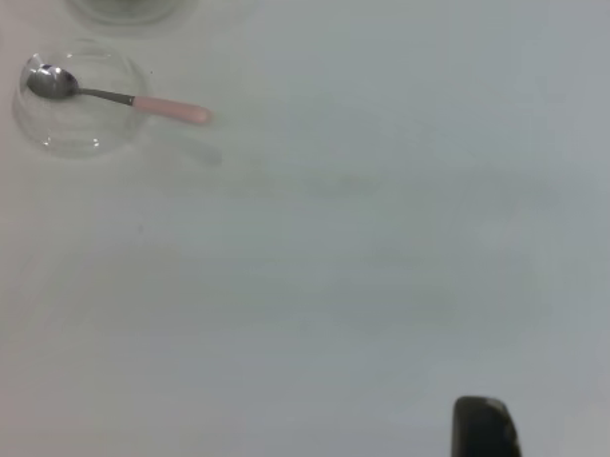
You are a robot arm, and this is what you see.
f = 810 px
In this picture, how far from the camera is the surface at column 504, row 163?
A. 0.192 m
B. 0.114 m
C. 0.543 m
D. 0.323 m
C.
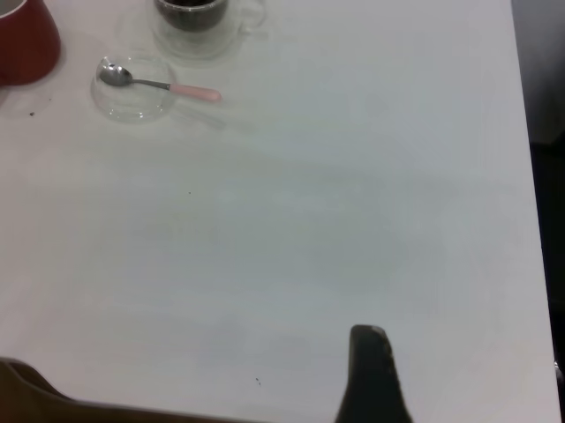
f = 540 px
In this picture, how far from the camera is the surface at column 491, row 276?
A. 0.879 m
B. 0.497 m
B.
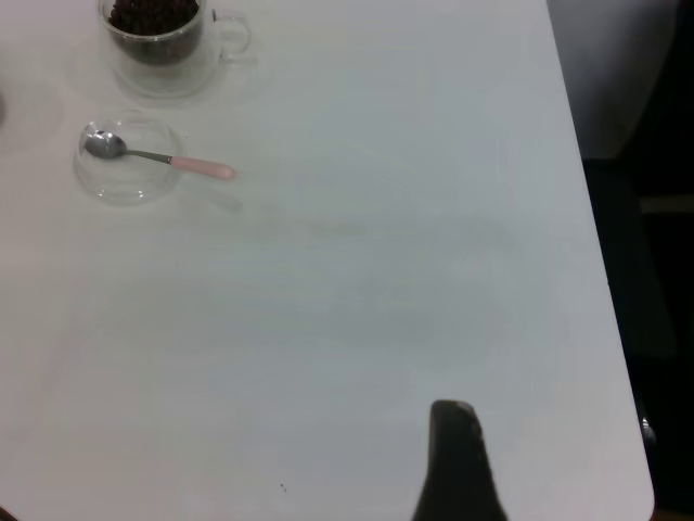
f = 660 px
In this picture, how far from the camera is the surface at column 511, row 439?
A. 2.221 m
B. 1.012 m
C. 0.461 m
C.
